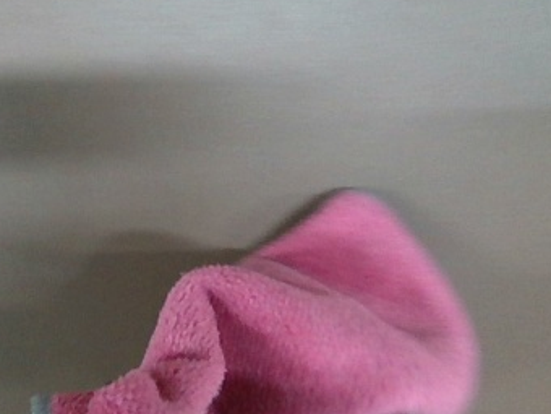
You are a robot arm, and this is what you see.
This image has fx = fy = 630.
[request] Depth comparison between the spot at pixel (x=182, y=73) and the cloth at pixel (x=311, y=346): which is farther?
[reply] the spot at pixel (x=182, y=73)
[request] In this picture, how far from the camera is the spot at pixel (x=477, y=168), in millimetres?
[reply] 230 millimetres
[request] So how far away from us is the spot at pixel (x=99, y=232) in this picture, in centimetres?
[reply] 21.1 centimetres
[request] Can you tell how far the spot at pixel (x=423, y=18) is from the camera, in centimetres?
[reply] 21.3 centimetres
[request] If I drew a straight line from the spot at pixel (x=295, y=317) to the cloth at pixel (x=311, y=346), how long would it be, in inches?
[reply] 0.3 inches
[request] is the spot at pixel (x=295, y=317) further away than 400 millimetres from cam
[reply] no
